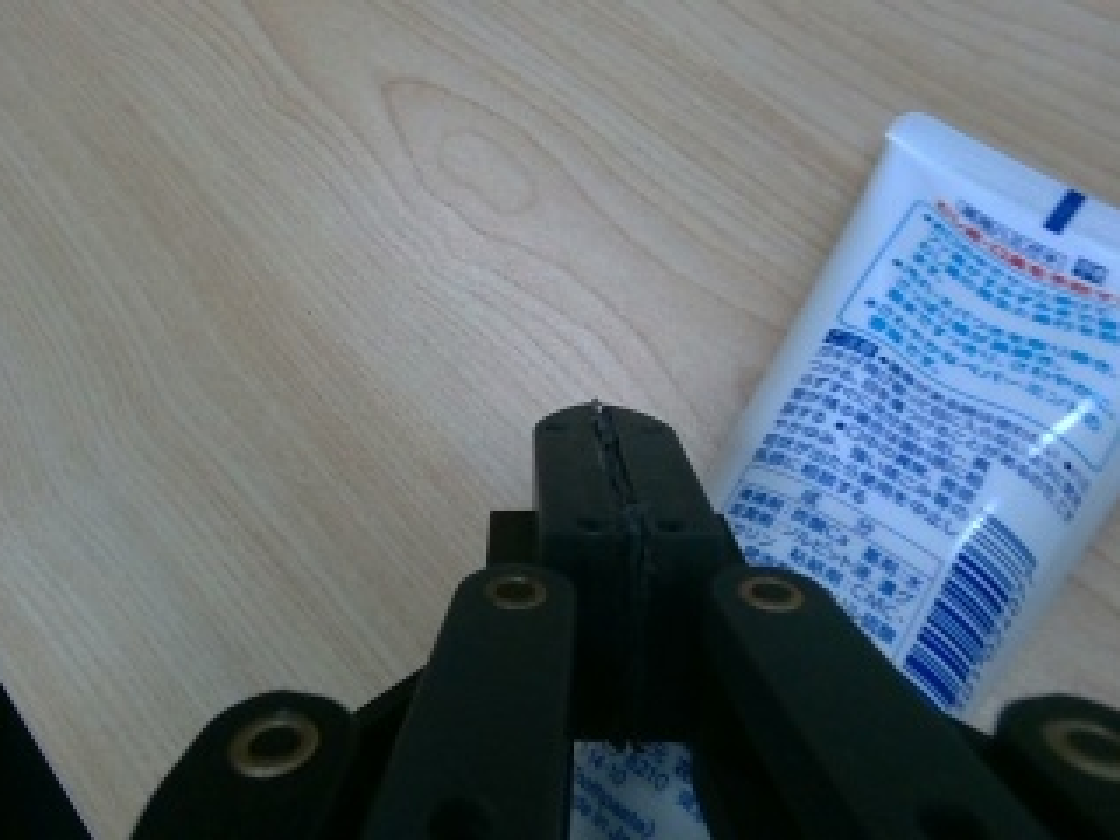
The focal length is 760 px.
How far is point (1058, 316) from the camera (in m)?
0.119
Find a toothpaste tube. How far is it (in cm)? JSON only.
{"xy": [1016, 323], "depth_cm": 11.9}
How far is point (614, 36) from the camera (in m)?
0.156
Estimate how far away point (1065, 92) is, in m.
0.139
